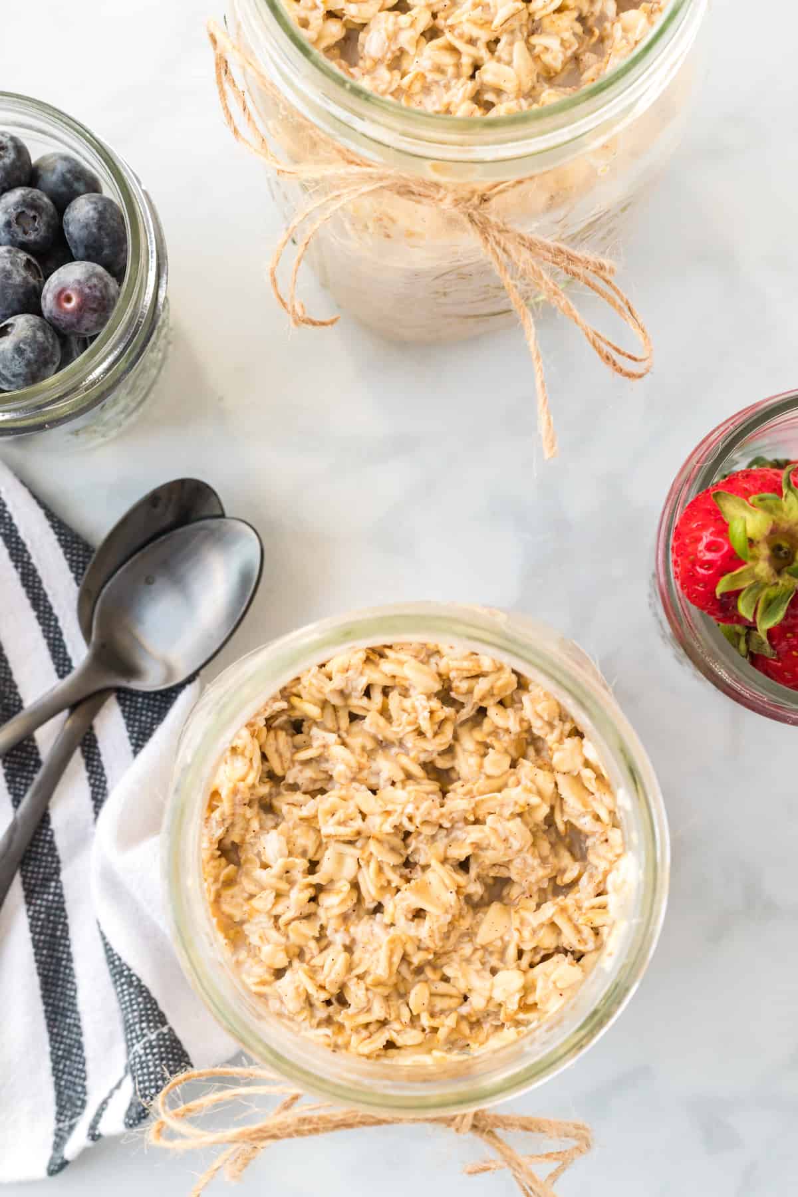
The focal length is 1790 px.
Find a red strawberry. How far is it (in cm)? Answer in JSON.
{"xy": [715, 544], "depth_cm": 32.9}
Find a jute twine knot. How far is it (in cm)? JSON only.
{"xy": [474, 207], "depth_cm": 31.2}
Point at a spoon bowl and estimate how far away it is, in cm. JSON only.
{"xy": [176, 604], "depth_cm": 38.3}
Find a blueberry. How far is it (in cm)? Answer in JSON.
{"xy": [97, 233], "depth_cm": 35.6}
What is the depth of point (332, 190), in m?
0.32
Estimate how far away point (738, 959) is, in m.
0.39
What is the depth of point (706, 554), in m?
0.33
